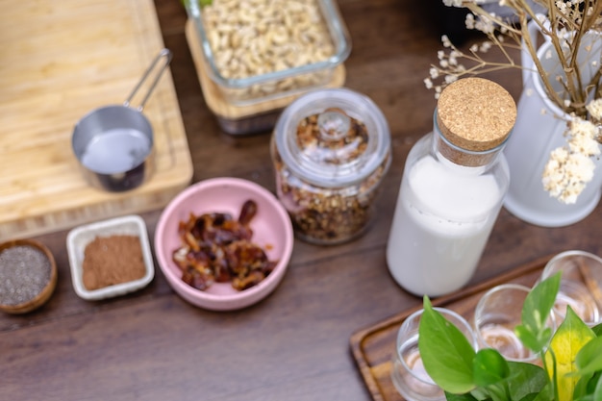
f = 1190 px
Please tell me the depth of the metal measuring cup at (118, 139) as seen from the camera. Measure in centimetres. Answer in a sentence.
The metal measuring cup at (118, 139) sits about 109.1 cm away.

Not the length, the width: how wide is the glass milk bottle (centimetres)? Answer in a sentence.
It's about 7.9 cm across.

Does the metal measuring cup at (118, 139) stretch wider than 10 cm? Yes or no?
no

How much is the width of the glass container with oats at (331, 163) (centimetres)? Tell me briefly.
Around 9.9 cm across.

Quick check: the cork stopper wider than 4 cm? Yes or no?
yes

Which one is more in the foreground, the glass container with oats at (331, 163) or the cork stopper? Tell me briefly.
Going with the cork stopper.

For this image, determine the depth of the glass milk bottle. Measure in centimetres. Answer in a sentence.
That's 92.7 cm.

